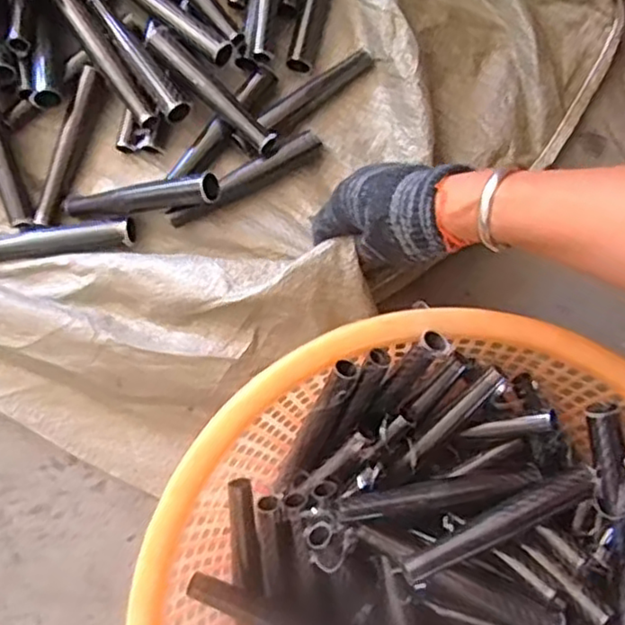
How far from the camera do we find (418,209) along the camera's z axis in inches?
16.91

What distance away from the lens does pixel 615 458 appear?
0.456m

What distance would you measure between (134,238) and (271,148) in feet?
0.463

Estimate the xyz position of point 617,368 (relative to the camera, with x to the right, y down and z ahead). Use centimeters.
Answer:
(20.4, 3.7, 43.9)

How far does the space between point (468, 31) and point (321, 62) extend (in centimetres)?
14.0

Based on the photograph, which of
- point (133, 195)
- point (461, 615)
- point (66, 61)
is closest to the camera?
point (461, 615)

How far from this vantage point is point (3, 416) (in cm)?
57.6

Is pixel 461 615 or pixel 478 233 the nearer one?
pixel 478 233

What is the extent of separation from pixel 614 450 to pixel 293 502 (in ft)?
0.737

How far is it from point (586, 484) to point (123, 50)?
51.2 cm

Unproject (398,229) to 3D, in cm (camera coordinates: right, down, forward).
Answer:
(5.8, -5.6, 44.4)

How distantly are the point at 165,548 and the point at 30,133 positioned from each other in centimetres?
39.5

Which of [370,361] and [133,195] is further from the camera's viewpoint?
[133,195]

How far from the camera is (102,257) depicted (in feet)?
1.818

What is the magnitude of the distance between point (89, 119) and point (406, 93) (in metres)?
0.281

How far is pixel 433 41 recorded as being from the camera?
1.930 feet

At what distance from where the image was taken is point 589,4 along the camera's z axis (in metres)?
0.598

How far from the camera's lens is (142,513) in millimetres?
563

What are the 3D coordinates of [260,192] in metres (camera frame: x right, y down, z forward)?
(-0.045, -0.104, 0.577)

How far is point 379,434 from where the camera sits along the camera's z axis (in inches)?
19.21

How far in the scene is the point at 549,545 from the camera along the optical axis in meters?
0.473

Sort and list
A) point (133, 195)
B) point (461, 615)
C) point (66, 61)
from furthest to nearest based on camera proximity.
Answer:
point (66, 61) > point (133, 195) > point (461, 615)

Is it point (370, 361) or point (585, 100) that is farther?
point (585, 100)
